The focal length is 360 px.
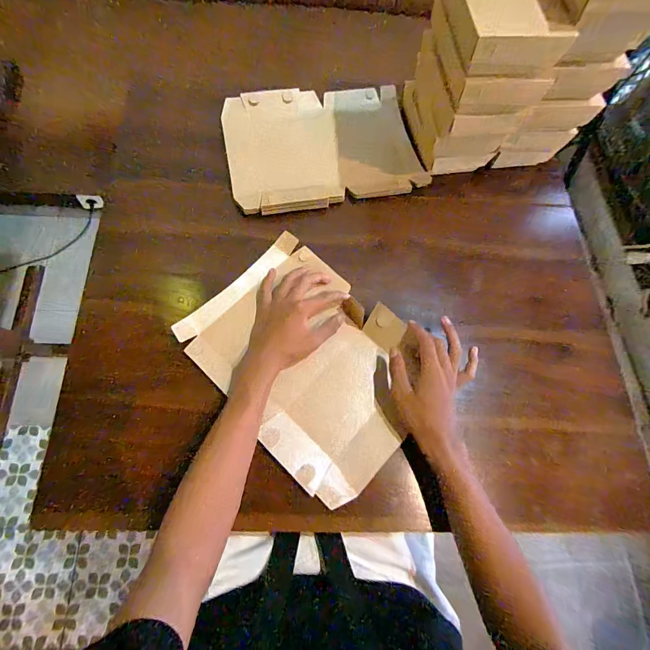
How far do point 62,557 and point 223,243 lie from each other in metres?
1.129

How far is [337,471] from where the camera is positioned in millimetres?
459

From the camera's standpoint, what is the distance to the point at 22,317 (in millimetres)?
1205

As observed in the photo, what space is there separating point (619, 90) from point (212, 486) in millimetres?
1902

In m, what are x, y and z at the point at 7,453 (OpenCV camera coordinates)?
(-1.034, 0.418, 1.103)

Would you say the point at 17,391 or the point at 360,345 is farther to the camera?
the point at 17,391

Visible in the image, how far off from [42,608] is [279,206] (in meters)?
1.317

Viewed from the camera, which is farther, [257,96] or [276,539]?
[257,96]

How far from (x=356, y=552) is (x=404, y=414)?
19.0 cm

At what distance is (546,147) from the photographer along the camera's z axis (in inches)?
23.68

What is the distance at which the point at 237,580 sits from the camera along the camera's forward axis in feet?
1.374

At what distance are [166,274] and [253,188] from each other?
0.196 m

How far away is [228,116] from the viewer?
62.6 centimetres

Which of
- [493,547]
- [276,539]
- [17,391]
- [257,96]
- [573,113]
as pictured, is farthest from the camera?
[17,391]

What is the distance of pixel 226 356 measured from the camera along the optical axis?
0.503 meters

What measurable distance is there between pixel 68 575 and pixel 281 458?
106.0 centimetres

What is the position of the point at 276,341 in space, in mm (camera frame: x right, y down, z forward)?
(-66, 22, 467)

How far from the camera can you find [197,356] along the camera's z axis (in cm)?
49.1

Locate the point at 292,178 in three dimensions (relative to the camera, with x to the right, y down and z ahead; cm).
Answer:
(-5.6, -24.0, 58.3)

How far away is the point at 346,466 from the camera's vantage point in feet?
1.519

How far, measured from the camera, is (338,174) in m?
0.608

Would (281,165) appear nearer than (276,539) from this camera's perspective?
No

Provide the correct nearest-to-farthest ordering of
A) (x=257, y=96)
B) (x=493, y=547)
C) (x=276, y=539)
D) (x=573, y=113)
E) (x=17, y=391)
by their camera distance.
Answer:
(x=493, y=547) → (x=276, y=539) → (x=573, y=113) → (x=257, y=96) → (x=17, y=391)
